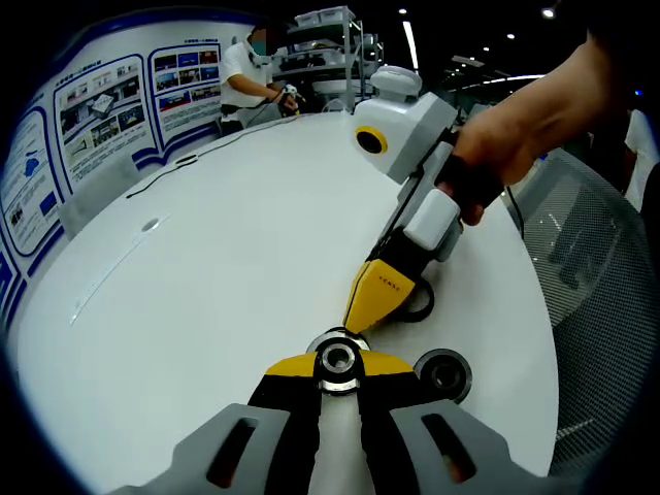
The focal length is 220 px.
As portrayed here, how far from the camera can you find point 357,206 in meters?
0.287

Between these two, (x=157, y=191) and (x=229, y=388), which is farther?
(x=157, y=191)

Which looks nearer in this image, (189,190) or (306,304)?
(306,304)

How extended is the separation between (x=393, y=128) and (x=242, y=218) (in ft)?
0.762

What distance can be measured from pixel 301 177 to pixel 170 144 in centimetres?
218.8

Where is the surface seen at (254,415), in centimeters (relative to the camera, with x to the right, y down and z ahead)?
(-2.5, 5.0, 5.1)

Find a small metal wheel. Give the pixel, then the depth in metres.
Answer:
(338, 359), 0.127 metres

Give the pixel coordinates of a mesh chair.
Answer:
[603, 257]

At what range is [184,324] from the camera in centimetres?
15.7

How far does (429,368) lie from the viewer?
0.110m

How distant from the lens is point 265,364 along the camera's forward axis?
13.5 centimetres

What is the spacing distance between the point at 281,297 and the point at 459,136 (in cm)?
19.1

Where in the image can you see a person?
[248, 72]

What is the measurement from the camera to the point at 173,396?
106 mm

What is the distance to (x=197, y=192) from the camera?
1.255ft

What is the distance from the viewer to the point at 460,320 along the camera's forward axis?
0.499ft

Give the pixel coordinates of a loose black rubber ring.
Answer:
(420,306)

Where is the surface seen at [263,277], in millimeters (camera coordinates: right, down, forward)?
(-67, 24, 199)

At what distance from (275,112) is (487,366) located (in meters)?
1.778

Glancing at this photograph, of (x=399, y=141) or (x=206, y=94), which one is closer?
(x=399, y=141)

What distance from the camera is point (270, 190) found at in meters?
0.345
